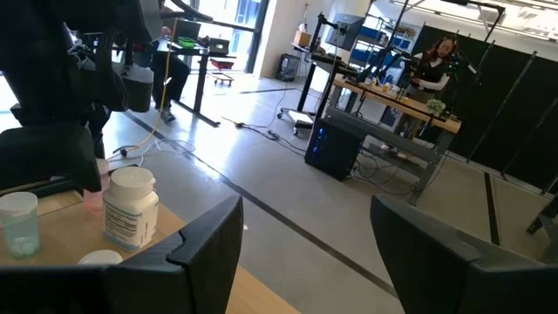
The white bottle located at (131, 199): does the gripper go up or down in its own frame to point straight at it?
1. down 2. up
1
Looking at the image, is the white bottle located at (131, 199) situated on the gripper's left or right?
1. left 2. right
1
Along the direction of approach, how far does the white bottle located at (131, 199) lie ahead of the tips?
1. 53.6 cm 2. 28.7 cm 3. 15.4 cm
3
